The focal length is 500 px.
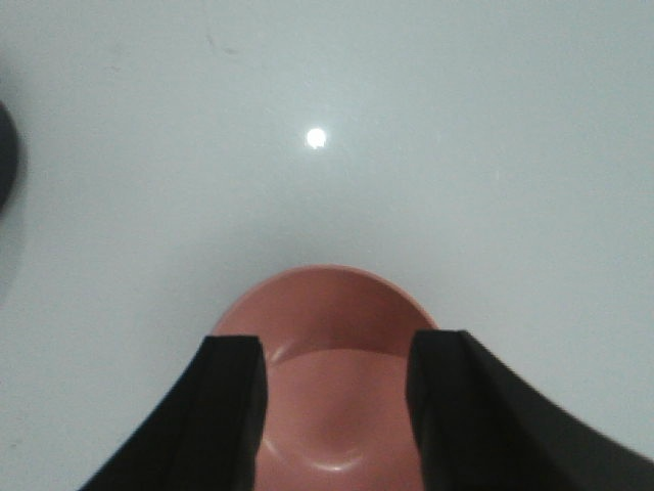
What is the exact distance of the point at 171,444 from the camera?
7.7cm

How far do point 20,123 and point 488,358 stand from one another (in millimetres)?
411

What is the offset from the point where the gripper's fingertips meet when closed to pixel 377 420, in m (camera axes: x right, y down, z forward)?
(0.028, 0.078, 0.181)

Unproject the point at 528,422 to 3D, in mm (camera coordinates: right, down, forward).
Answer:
(32, 29, 79)

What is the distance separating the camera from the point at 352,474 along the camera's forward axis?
288 mm

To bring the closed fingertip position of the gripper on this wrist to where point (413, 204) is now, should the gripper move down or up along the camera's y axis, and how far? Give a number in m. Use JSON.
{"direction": "up", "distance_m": 0.053}

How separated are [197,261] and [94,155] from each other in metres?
0.120

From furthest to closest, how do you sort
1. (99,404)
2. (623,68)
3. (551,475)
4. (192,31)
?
1. (192,31)
2. (623,68)
3. (99,404)
4. (551,475)

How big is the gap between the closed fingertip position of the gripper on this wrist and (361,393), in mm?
200

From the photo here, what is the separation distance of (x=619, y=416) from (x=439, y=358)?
25.6cm

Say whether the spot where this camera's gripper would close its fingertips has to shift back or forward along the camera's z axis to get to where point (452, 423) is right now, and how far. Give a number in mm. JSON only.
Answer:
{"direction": "back", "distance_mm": 20}

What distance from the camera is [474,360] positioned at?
98mm

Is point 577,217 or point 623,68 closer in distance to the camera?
point 577,217

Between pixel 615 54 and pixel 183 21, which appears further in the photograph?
pixel 183 21

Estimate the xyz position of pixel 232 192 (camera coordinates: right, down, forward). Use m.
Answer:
(-0.066, -0.030, 0.361)

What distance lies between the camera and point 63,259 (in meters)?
0.351

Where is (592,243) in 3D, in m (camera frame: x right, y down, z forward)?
(0.176, 0.007, 0.333)

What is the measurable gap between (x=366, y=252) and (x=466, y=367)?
0.245 metres

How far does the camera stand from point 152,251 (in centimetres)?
34.9

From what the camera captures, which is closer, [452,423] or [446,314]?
[452,423]

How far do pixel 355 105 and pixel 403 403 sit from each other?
0.215 meters

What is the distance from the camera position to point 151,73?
40.2cm

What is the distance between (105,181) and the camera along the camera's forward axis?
0.370 m

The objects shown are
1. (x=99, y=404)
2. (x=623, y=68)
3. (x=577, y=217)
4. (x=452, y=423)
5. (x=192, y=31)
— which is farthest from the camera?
(x=192, y=31)

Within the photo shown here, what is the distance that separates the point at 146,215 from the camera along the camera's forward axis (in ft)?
1.176

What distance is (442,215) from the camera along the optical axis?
1.134ft

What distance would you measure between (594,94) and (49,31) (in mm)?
434
